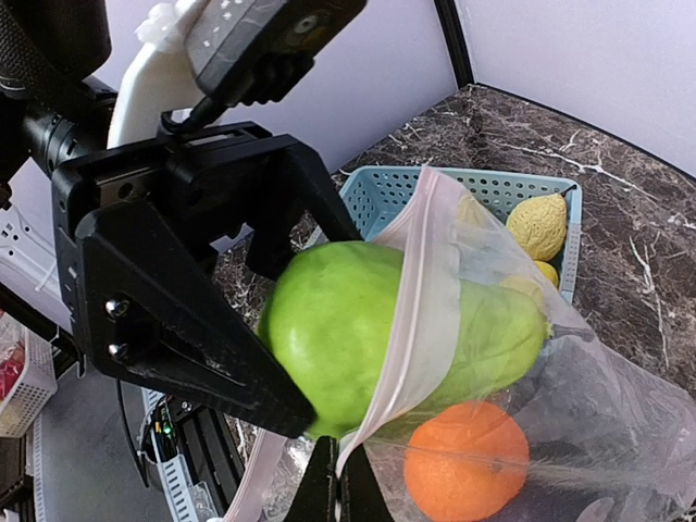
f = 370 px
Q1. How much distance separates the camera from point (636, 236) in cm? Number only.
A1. 35.5

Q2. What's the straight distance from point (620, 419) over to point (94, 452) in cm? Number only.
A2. 70.9

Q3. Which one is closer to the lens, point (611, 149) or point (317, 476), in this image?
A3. point (317, 476)

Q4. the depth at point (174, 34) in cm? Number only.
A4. 8.2

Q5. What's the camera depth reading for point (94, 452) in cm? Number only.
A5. 46.5

